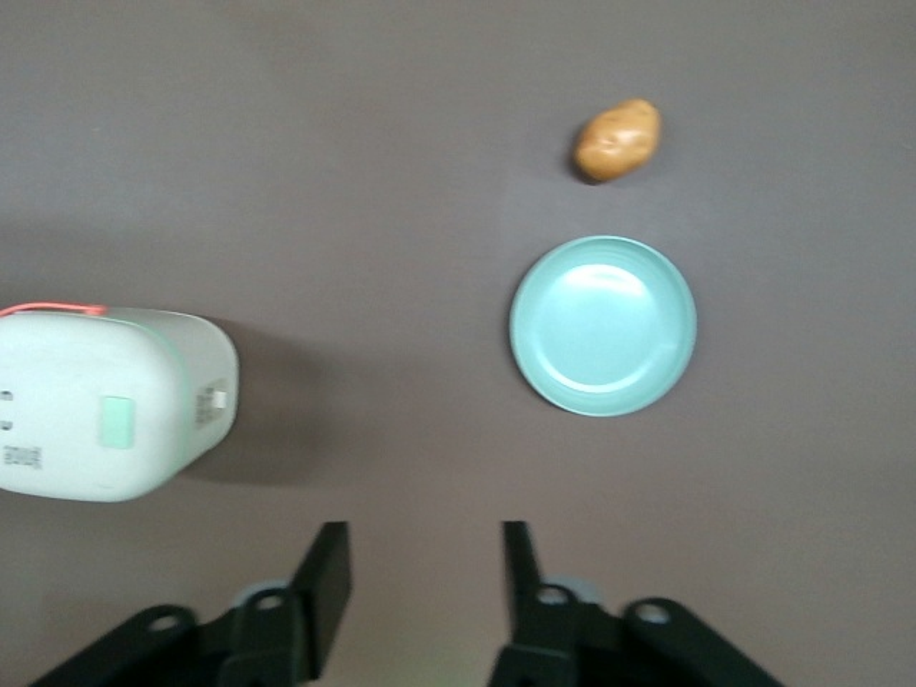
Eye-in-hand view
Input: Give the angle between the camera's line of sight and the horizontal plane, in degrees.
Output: Roughly 84 degrees
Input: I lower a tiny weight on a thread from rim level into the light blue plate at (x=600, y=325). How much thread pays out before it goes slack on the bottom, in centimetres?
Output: Roughly 1.5 centimetres
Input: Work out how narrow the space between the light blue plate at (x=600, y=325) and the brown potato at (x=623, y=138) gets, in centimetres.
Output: Roughly 5.6 centimetres
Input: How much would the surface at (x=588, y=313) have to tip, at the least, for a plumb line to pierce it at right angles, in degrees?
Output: Roughly 1 degree
